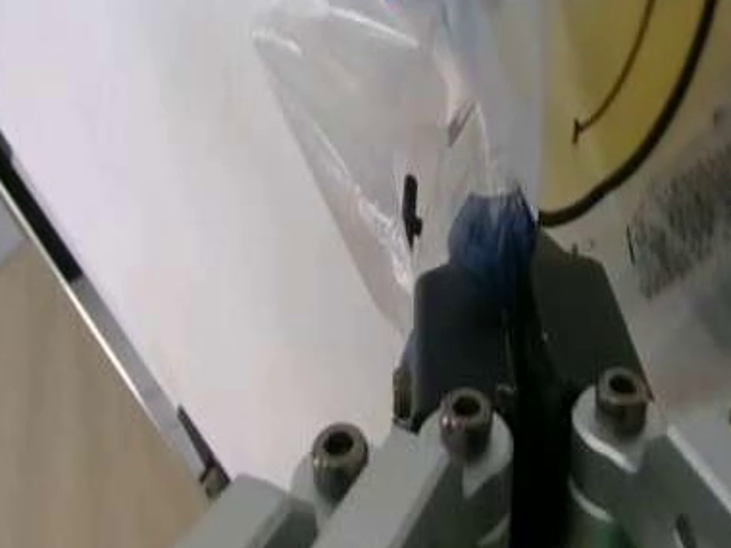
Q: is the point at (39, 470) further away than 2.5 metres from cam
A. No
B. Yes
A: A
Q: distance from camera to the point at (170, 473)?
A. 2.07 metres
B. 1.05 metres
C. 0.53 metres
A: A
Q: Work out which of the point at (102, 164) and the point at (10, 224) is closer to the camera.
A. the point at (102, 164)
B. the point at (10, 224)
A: A
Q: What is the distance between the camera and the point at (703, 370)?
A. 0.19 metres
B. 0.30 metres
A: B
